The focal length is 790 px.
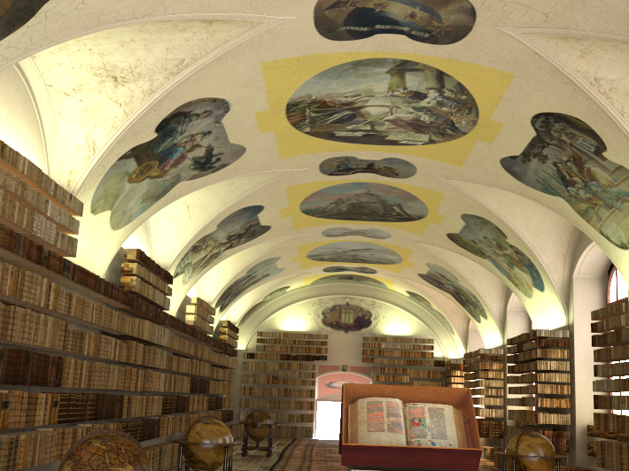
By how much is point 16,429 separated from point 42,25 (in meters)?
6.51

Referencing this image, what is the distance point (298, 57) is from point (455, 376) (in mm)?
26901

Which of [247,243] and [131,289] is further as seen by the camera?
[247,243]

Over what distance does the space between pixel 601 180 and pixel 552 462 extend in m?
5.30

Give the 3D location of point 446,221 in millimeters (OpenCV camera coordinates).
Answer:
(3904, -405, 22995)

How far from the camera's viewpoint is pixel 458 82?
45.3 feet

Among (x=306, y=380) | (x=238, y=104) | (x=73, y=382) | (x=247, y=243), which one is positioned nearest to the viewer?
(x=73, y=382)

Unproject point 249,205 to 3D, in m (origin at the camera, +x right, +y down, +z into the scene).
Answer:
(-1.75, -0.80, 21.23)

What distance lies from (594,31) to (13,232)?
8323mm

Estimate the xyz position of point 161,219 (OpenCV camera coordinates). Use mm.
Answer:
(-3957, -427, 20556)

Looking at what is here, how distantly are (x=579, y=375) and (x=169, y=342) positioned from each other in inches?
422

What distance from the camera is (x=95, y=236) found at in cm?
1521

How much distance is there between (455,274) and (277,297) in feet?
40.4

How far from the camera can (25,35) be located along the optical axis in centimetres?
935

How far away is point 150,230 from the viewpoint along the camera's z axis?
68.2ft

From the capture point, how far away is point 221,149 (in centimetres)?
1629

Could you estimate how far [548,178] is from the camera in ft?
53.3

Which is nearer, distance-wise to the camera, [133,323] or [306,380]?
[133,323]

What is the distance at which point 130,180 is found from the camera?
14923mm

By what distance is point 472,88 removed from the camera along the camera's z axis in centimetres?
1391

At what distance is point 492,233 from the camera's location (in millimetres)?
21769

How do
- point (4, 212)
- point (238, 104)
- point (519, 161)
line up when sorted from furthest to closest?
point (519, 161), point (238, 104), point (4, 212)

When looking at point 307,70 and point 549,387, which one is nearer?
point 307,70
